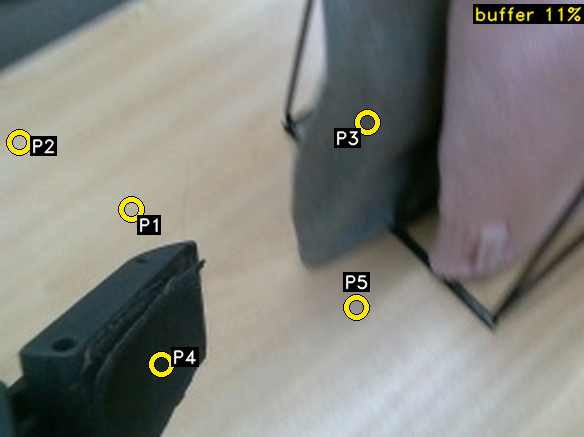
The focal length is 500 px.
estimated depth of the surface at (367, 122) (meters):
0.163
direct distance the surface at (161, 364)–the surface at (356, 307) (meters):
0.149
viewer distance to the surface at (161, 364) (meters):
0.084
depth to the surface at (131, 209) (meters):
0.283
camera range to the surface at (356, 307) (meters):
0.223
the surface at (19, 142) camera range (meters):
0.331
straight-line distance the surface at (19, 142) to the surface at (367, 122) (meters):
0.254
